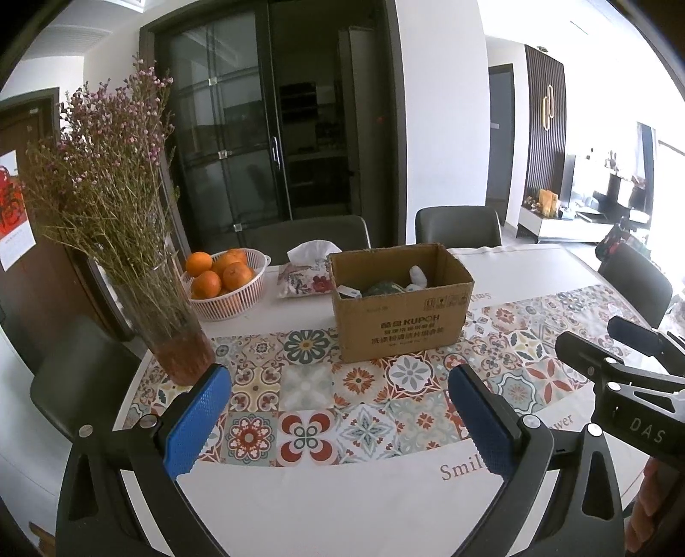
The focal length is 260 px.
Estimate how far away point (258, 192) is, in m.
1.54
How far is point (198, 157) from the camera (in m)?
1.34
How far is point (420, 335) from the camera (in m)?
0.45
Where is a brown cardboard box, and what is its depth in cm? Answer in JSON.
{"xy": [407, 321], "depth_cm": 42.6}
